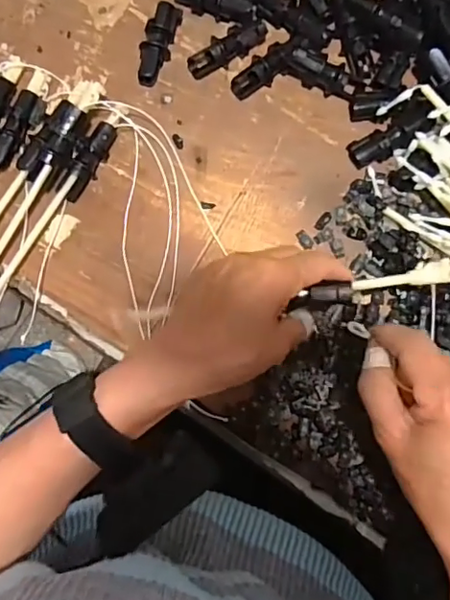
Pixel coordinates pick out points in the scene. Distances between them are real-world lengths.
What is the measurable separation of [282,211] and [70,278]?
6.88 inches

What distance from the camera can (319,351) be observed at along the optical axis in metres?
0.418

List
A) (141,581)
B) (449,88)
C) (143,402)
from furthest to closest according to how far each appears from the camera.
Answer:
1. (449,88)
2. (143,402)
3. (141,581)

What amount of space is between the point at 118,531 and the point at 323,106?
0.338m

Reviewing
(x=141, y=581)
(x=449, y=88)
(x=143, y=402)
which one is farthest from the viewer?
(x=449, y=88)

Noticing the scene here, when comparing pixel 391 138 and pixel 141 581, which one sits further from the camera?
pixel 391 138

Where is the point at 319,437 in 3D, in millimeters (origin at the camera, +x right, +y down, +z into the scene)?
(69, 99, 415)

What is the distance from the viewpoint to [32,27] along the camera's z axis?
17.68 inches

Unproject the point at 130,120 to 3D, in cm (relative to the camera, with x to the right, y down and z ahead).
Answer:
(-7.6, -14.6, 43.4)

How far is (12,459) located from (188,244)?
203 mm

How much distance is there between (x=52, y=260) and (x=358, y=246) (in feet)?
0.782

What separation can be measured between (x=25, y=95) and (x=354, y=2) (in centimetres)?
26.6

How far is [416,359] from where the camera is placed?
298mm

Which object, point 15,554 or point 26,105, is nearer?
point 15,554

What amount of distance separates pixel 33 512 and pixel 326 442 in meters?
0.208

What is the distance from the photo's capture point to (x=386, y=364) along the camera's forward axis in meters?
0.326

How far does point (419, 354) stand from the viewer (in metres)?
0.299

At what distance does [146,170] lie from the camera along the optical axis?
437mm

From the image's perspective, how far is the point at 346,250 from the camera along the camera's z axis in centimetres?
42.5

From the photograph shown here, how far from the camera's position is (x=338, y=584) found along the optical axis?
400 millimetres

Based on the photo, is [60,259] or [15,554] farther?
[60,259]

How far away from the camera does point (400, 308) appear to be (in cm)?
41.8

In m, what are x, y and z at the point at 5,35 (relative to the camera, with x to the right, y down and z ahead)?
(-0.187, -0.225, 0.450)
